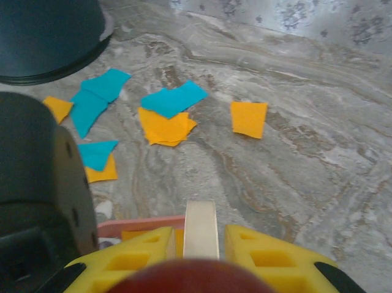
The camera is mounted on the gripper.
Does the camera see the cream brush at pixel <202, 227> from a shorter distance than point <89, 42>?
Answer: yes
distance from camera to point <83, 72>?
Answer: ~39.6 cm
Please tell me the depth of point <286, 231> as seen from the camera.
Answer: ~24.7 cm
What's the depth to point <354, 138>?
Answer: ~30.7 cm
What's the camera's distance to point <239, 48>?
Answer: ~41.5 cm
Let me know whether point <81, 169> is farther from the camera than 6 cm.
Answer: yes
